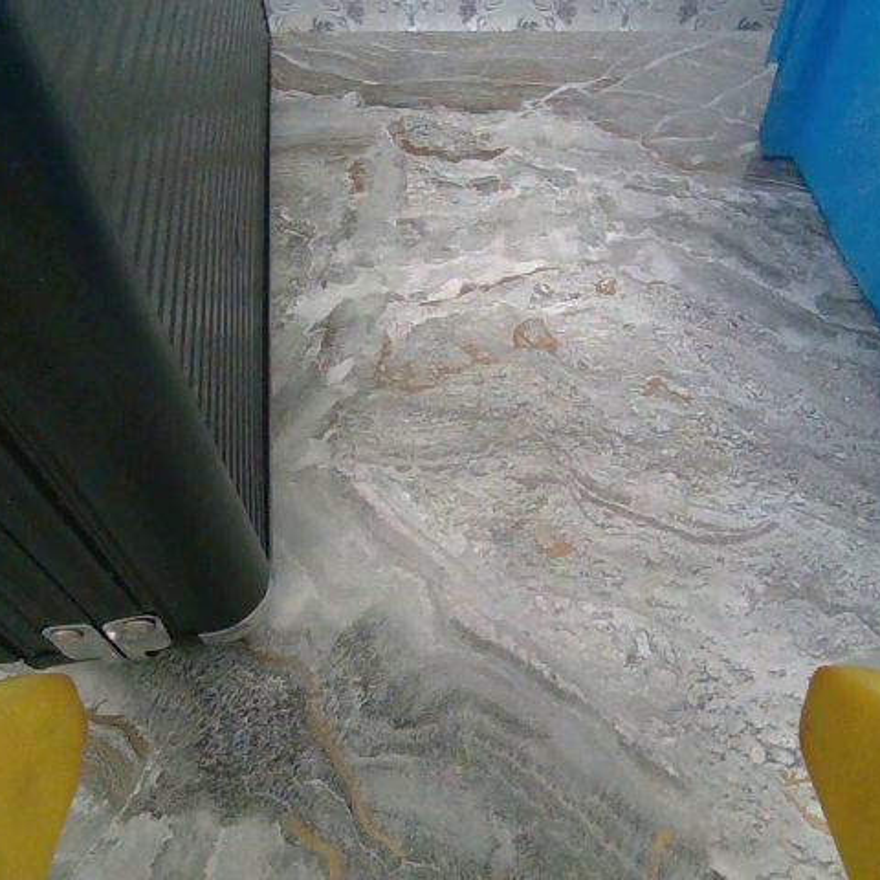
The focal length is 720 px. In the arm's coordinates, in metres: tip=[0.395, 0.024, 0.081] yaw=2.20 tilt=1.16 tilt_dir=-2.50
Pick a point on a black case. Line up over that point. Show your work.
Black case: pixel (33, 312)
Going straight down, the gripper lands at: (449, 829)
Offset right in the image ≈ -0.045 m
Offset up in the image ≈ 0.032 m
Image right, in the arm's axes = (cos(yaw), sin(yaw)) = (cos(2.20), sin(2.20)) = (-0.589, 0.808)
Image up, in the arm's axes = (-sin(yaw), cos(yaw)) = (-0.808, -0.589)
Move = offset right · image right + offset up · image up = -0.045 · (-0.589, 0.808) + 0.032 · (-0.808, -0.589) = (0.001, -0.055) m
Target = tip + move = (0.395, 0.024) + (0.001, -0.055) = (0.396, -0.031) m
Distance to move = √(0.001² + (-0.055)²) = 0.055 m
Lined up already (within 0.02 m)? 0.055 ≥ 0.02, so no
